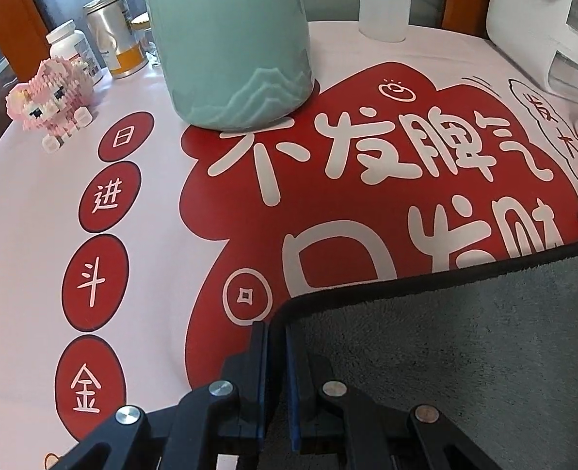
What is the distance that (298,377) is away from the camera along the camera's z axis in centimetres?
7.8

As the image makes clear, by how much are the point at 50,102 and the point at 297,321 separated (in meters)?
0.296

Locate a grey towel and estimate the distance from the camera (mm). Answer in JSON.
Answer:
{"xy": [480, 363], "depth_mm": 109}

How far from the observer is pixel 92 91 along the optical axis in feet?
0.831

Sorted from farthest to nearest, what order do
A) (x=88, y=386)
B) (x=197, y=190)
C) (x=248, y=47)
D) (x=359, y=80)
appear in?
1. (x=359, y=80)
2. (x=197, y=190)
3. (x=248, y=47)
4. (x=88, y=386)

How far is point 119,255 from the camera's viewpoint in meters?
0.162

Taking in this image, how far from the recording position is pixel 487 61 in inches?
11.22

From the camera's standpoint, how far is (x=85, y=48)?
0.253 m

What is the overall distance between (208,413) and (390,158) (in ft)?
0.595

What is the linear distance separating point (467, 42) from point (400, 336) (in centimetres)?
44.3

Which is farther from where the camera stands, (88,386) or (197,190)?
(197,190)

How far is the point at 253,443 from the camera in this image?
58 mm

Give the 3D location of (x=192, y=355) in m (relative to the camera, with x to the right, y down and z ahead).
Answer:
(-0.047, 0.058, 0.132)

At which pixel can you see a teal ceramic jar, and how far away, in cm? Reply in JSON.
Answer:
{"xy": [228, 39], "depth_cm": 14.1}

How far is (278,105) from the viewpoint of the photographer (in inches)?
7.41

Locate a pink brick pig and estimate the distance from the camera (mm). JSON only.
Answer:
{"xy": [48, 102], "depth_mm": 196}

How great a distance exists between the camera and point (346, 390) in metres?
0.072

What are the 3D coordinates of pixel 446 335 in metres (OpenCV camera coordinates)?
(0.074, 0.045, 0.119)

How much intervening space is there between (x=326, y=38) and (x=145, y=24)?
20.5 centimetres

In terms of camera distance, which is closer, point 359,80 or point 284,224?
point 284,224
